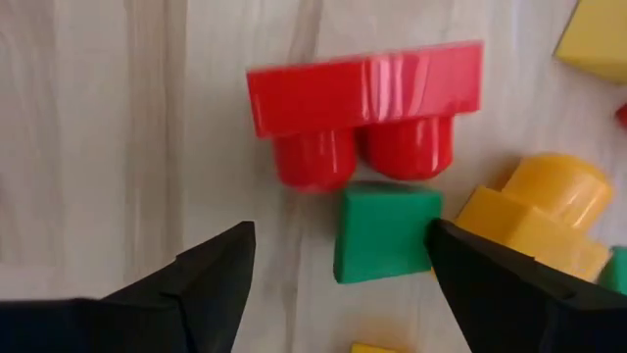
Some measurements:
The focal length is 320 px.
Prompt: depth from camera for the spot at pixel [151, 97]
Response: 0.116 meters

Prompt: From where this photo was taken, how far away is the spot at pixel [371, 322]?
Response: 0.134 meters

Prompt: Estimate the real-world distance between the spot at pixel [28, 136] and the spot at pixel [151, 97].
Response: 0.049 meters

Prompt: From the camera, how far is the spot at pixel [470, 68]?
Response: 0.086 meters

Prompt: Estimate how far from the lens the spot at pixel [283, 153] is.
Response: 0.097 meters

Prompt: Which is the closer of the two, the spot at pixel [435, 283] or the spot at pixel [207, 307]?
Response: The spot at pixel [207, 307]

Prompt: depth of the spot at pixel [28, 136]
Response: 0.117 meters

